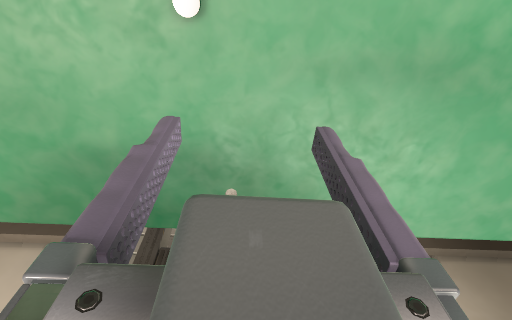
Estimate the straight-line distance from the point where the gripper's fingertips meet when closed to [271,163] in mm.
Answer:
270

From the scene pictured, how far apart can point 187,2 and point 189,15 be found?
13 mm

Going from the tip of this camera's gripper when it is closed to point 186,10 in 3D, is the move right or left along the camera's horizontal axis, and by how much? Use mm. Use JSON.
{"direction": "left", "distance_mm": 74}

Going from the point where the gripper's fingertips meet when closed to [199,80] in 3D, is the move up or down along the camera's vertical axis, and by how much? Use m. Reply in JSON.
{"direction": "up", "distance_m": 0.089}

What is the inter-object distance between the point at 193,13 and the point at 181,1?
1.7 centimetres

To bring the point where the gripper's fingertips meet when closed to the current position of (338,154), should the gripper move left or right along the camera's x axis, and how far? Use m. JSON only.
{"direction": "right", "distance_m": 0.046}

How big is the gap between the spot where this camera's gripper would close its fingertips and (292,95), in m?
0.229

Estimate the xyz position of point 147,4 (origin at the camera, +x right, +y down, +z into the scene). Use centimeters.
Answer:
(-12.5, -17.9, 31.5)

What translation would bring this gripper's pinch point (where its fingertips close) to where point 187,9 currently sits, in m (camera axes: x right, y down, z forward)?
(-0.073, -0.155, 0.142)

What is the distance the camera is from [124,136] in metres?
0.401

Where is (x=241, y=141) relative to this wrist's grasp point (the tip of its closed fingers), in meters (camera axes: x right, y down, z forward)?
(-0.017, -0.012, 0.245)

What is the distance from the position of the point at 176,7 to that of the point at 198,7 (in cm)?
2.5

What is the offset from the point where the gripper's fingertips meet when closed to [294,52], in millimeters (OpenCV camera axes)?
(54, -121, 181)

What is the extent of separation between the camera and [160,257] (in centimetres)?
74.6

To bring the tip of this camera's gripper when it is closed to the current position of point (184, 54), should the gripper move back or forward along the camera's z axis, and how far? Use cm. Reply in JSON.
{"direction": "forward", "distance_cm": 17.7}

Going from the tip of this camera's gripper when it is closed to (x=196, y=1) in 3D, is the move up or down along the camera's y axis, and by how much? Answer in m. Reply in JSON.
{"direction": "up", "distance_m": 0.162}

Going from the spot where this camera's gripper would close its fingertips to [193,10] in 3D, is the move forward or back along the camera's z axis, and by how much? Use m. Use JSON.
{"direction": "forward", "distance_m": 0.143}

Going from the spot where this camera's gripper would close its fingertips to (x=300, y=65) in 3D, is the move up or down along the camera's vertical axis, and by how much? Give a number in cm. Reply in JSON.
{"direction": "up", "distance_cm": 10.8}

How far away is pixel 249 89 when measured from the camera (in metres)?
0.371

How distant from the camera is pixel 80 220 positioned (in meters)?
0.084
